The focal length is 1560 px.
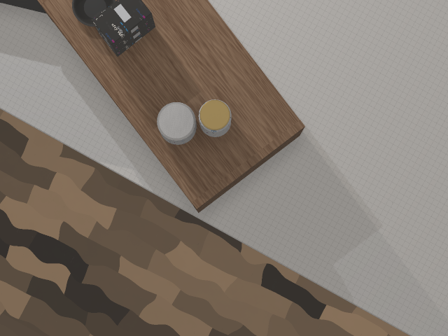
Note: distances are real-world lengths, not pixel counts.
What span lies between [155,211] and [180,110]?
1234 mm

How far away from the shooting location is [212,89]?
3084 millimetres

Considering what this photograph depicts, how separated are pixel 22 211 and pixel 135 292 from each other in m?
0.374

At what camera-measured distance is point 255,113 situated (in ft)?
10.108

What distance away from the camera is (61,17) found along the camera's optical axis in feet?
10.147

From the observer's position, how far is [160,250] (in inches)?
164.30

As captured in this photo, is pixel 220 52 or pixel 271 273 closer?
pixel 220 52

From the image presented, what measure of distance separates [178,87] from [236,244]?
115.6cm

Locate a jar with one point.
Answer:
(215,117)

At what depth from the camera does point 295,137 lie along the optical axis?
10.570 feet

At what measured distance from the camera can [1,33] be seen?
3.321 meters

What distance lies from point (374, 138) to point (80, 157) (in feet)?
3.705

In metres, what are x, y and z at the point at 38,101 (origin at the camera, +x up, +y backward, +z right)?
(0.142, -3.312, -0.395)

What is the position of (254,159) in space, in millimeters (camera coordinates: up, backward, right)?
(16, -3075, 60)

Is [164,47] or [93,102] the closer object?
[164,47]

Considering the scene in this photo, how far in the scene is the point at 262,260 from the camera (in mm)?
4172

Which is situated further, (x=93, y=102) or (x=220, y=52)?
(x=93, y=102)

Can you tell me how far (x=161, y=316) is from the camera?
4.162m
